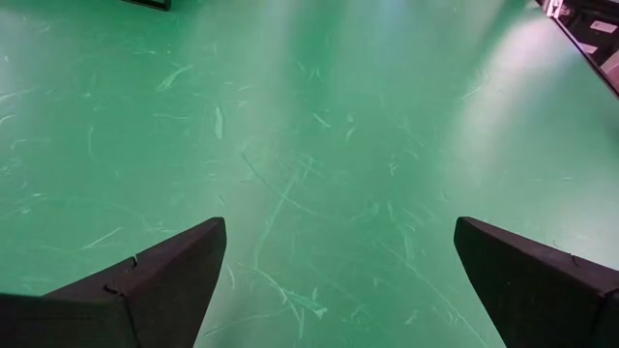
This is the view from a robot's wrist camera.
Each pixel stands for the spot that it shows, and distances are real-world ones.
Point (x=368, y=77) and point (x=424, y=212) are 152 mm apart.
Weighing point (x=3, y=121) against point (x=263, y=77) for camera distance, the nearer is point (x=3, y=121).
The distance from point (x=479, y=302) to point (x=3, y=121) is 298 mm.
Measured from the camera, the farther of point (x=479, y=302) and point (x=424, y=212) is point (x=424, y=212).
The z-distance from the camera to point (x=321, y=140) is 231 mm.
From where the picture was taken, point (x=497, y=132) is about 281 mm away.
The distance between the lens and point (x=368, y=77) is 299 mm.
The real-world distance between point (x=263, y=77) and point (x=321, y=140) is approximately 84 mm.
